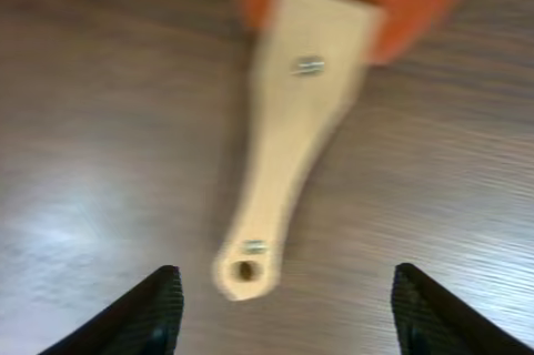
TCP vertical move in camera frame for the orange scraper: up
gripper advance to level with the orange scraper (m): 0.06
